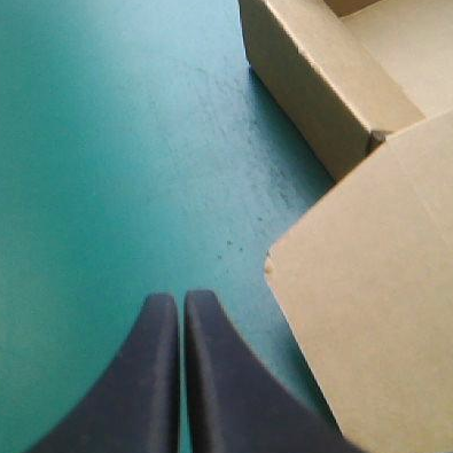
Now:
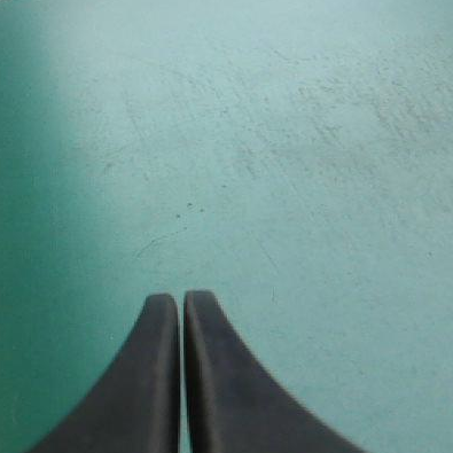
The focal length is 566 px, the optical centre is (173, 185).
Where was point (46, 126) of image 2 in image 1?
[83, 152]
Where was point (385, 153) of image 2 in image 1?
hidden
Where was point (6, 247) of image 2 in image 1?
[71, 300]
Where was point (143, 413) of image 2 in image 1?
on the gripper
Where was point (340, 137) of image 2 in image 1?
hidden
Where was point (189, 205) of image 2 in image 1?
[229, 244]
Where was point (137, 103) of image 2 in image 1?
[166, 116]
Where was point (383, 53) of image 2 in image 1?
[414, 27]
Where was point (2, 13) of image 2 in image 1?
out of view
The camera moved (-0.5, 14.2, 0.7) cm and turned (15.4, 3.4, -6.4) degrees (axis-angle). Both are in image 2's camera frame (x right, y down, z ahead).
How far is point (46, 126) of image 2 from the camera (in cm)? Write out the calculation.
Same point in image 1: (83, 152)
Lens distortion: small
With the camera's turn undone = (83, 152) rotated by (-15.4, -3.4, 6.4) degrees = (42, 294)
Parallax in y = 294 - 126 = 168 px
Pixels from centre = 294 - 185 = 109 px
Depth = (focal length * move down - pixels from centre * move ahead) / parallax = (566 * 14.2 - 109 * 0.7) / 168 = (8037.2 - 76.3) / 168 = 7960.9 / 168 = 47.4 cm
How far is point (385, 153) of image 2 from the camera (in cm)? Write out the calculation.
Same point in image 1: hidden, so can't triangulate
Depth ≈ 40.8 cm
